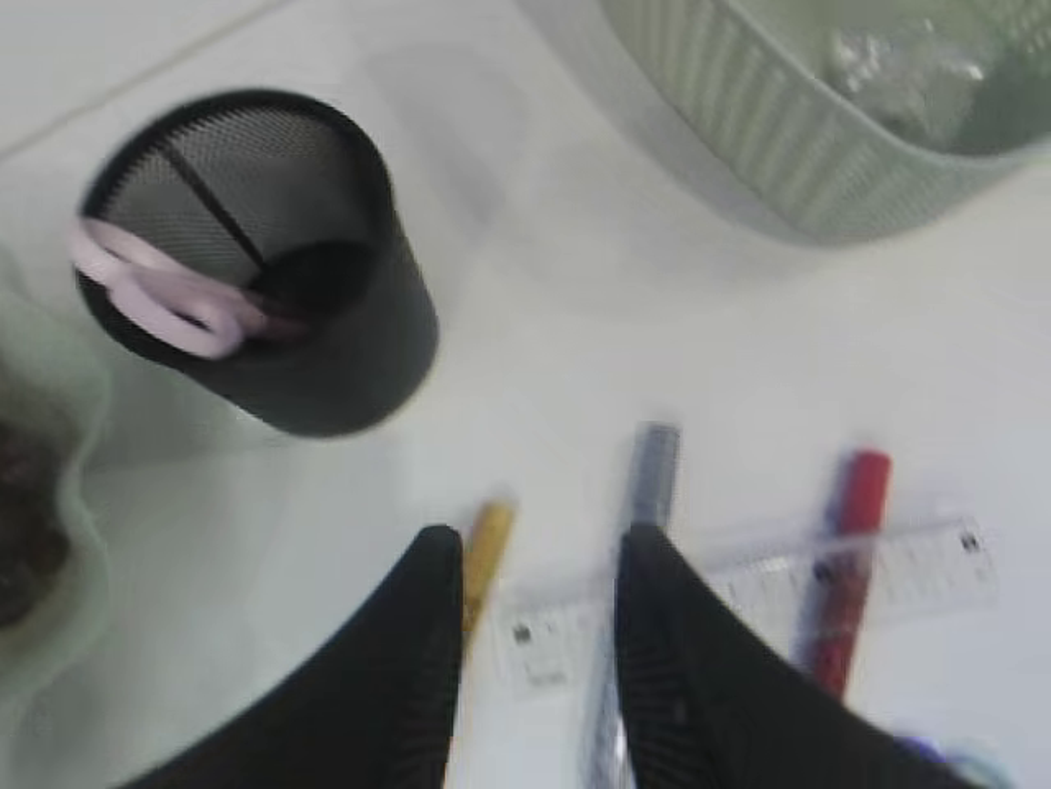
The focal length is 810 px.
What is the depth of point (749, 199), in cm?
32.0
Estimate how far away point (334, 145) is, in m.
0.229
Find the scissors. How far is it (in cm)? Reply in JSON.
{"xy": [191, 311], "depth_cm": 20.1}
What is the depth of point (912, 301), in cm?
30.6
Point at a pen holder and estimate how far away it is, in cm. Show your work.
Position in the image: (260, 188)
Endpoints: (108, 164), (435, 336)
Size in pixels = √((435 - 108)² + (336 - 164)²) = 369 px
Physical size ≈ 11.4 cm
Distance = focal length · physical size / size in pixels = 810 · 11.4 / 369 = 25.0 cm
